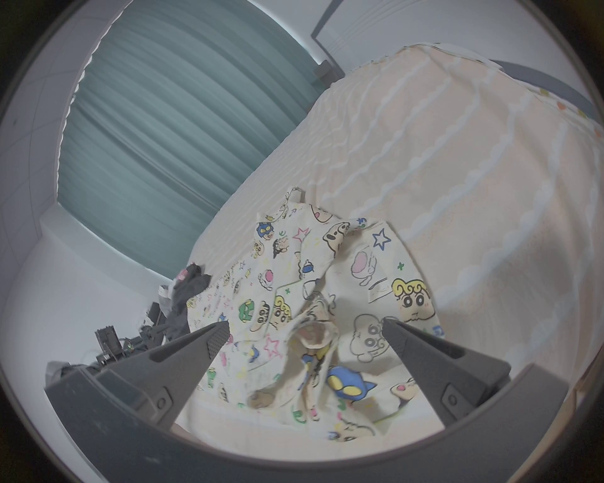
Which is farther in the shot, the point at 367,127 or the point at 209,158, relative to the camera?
the point at 209,158

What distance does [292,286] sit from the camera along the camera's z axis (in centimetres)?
22.2

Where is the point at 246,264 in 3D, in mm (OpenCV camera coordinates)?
(-137, 56, 386)

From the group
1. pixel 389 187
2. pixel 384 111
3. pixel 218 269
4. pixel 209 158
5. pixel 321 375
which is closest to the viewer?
pixel 321 375

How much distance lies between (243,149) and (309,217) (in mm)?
1474

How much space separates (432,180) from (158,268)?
3.01 metres

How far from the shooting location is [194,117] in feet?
3.44

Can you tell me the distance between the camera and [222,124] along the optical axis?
1154 mm

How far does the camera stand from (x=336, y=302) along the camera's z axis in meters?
0.17

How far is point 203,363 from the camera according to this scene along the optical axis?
0.06m

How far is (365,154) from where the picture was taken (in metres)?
0.28

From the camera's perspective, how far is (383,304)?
141 mm

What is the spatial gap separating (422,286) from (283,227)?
261 millimetres

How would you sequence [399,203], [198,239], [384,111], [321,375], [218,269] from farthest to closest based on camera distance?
[198,239] > [218,269] > [384,111] > [399,203] > [321,375]

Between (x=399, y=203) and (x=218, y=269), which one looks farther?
(x=218, y=269)

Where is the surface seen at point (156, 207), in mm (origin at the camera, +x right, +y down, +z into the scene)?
(-1660, -390, 1455)

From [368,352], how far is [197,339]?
126mm

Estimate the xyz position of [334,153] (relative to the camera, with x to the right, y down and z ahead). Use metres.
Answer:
(0.079, -0.212, 0.361)

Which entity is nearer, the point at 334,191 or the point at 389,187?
the point at 389,187

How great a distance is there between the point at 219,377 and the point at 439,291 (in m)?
0.36

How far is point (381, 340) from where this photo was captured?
0.12m

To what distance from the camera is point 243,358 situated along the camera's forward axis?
213mm

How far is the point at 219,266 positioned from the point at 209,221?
1.45 metres
